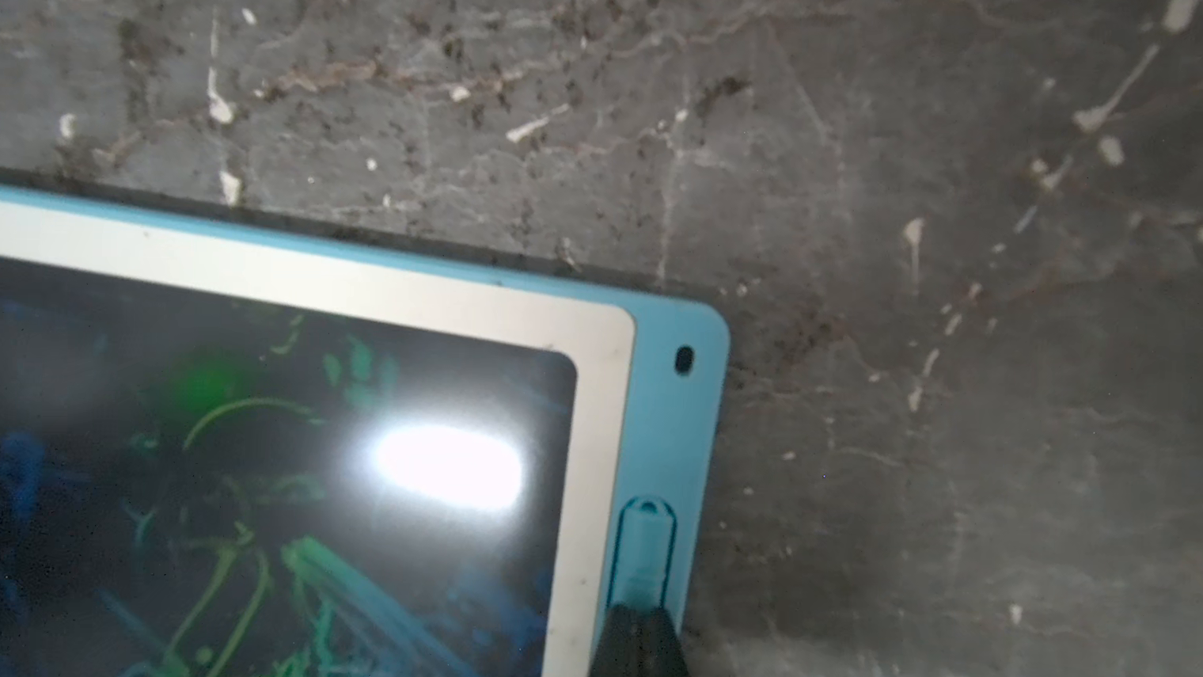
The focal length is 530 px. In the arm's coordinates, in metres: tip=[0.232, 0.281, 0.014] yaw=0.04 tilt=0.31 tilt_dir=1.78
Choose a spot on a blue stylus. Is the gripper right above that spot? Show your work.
Blue stylus: at (643, 545)
Going straight down, the gripper lands at: (659, 610)
Offset right in the picture ≈ -0.003 m
Offset up in the picture ≈ 0.015 m
Picture right, in the arm's axes = (cos(yaw), sin(yaw)) = (cos(0.04), sin(0.04)) = (0.999, 0.040)
Picture up, in the arm's axes = (-sin(yaw), cos(yaw)) = (-0.040, 0.999)
Move = offset right × picture right + offset up × picture up = -0.003 × (0.999, 0.040) + 0.015 × (-0.040, 0.999) = (-0.004, 0.015) m
Goal = tip + move = (0.232, 0.281) + (-0.004, 0.015) = (0.228, 0.296) m
Distance to move = √((-0.004)² + 0.015²) = 0.016 m
Lined up (within 0.02 m)? 0.016 < 0.02, so yes
